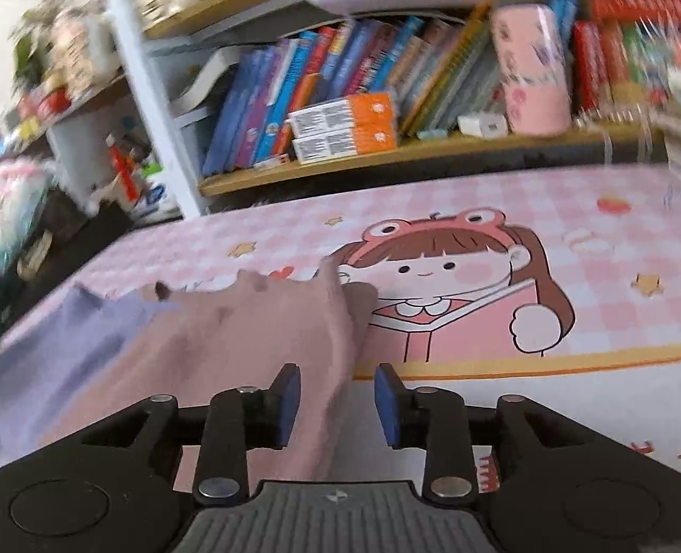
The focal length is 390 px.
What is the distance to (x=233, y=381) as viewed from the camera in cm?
20.3

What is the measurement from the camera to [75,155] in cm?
77.1

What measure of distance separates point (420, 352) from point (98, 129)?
1.00 m

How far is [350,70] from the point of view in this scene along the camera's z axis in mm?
516

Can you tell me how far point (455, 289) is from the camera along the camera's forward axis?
274 mm

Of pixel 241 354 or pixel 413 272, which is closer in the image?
pixel 241 354

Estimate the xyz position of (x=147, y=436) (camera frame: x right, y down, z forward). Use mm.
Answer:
(-38, 32, 67)

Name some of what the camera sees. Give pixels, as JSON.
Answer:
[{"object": "lilac-and-pink knit garment", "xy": [253, 334]}]

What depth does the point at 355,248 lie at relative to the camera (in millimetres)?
373

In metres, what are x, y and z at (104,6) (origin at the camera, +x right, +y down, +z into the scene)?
(-0.438, -0.508, 0.509)

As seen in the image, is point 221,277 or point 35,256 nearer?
point 221,277

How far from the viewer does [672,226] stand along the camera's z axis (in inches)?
10.06

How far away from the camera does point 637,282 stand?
8.59 inches

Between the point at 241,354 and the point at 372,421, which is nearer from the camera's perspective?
the point at 372,421

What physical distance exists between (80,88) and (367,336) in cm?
68.8

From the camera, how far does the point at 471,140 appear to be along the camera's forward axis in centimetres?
46.3

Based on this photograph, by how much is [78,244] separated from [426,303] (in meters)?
0.64

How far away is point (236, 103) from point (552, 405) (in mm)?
615
